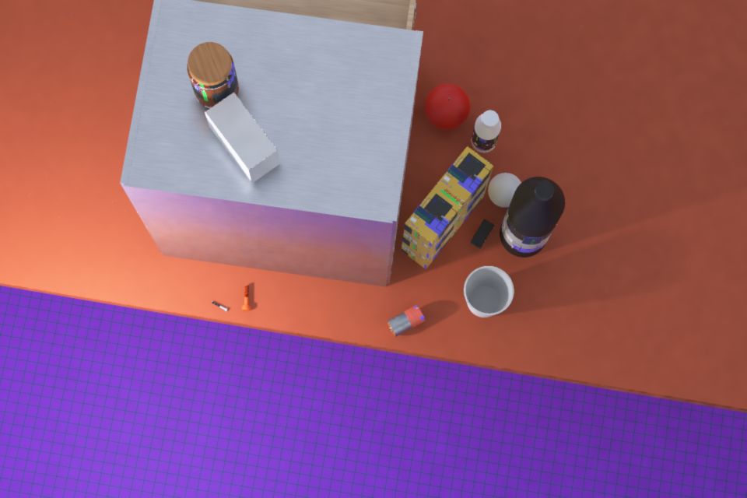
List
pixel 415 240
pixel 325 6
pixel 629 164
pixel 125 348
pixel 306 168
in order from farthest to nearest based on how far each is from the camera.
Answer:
pixel 125 348 > pixel 629 164 > pixel 415 240 > pixel 325 6 > pixel 306 168

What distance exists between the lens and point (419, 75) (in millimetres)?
2752

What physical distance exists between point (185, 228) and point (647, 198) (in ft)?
2.85

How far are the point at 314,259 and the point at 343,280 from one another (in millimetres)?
153

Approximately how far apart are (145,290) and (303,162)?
57.7 cm

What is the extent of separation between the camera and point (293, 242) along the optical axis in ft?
7.91

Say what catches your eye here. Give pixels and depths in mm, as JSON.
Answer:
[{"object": "jar", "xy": [212, 73], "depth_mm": 2116}]

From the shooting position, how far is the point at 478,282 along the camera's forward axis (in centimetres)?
263.5

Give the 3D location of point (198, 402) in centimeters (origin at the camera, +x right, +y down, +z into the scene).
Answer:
(-38.9, 34.0, 324.2)

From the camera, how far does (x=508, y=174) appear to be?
8.717 ft

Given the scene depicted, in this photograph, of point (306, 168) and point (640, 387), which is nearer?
point (306, 168)

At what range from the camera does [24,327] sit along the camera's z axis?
3274 millimetres

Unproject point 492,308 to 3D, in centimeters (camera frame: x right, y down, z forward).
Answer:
(21.6, 10.8, 265.1)

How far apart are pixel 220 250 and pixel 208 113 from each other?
1.491ft

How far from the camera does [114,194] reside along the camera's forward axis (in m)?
2.69

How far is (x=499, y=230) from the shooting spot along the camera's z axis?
2684 mm

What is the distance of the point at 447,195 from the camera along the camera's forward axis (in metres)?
2.48

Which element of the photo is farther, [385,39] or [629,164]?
[629,164]
